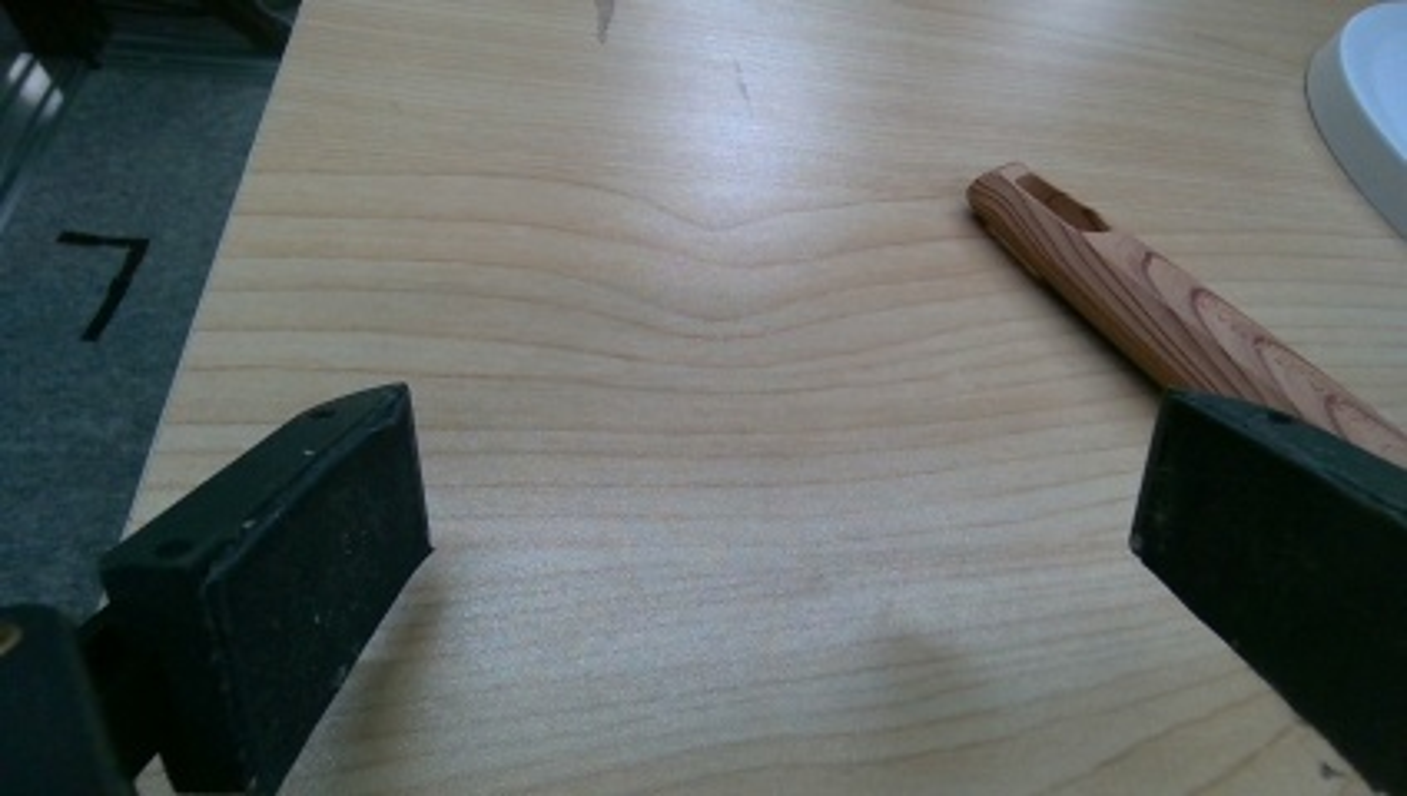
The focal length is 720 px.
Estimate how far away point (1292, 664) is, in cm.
7.1
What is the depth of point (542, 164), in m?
0.154
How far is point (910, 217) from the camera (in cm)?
16.6
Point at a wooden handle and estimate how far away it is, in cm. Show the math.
Pixel: (1199, 346)
Endpoints: (1151, 377), (1211, 294)
Size in pixels = √((1211 - 1151)² + (377 - 294)²) = 102 px
Physical size ≈ 2.0 cm
Distance = focal length × physical size / size in pixels = 720 × 2.0 / 102 = 14.1 cm
